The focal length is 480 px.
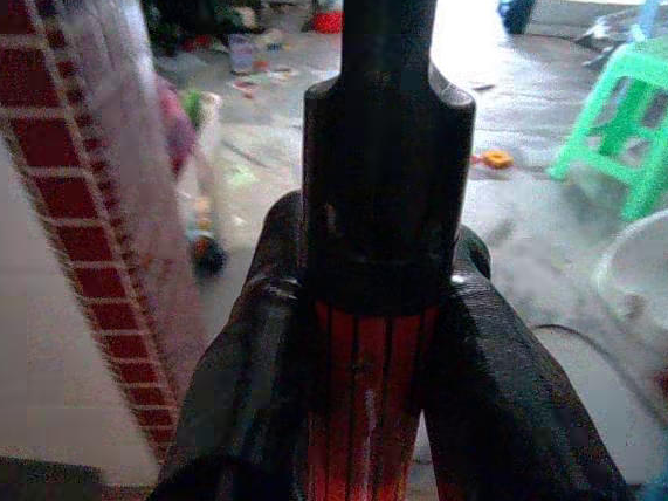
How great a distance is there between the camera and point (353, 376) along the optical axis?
0.074 meters

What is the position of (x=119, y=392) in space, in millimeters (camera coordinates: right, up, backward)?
(-252, -167, -563)

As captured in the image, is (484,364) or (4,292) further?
(4,292)

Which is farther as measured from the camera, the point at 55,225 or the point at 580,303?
the point at 580,303

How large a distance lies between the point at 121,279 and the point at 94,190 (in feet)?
0.323

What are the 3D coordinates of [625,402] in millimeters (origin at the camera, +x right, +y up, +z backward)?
(556, -289, -920)

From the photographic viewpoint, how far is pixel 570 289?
113.3cm

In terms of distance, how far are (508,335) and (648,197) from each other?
147.5 cm

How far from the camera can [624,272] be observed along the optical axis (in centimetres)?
107.0

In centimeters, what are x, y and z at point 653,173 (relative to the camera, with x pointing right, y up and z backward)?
(83.6, 20.1, -124.8)

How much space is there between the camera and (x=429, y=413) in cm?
7.3

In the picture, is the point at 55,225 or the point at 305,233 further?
the point at 55,225

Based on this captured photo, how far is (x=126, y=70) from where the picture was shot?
1.308 feet

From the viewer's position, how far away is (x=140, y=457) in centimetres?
70.9

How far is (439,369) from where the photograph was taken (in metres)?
0.071

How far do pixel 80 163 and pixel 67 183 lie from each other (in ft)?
0.074

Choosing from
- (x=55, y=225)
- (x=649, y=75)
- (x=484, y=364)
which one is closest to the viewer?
(x=484, y=364)

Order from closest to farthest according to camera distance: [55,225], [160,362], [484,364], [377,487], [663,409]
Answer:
[484,364]
[377,487]
[55,225]
[160,362]
[663,409]

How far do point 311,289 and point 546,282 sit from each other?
119.6 centimetres

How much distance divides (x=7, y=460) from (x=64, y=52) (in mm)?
683

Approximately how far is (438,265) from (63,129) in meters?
0.337

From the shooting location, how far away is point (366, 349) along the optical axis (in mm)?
71

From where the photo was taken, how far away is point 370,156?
6.0 centimetres
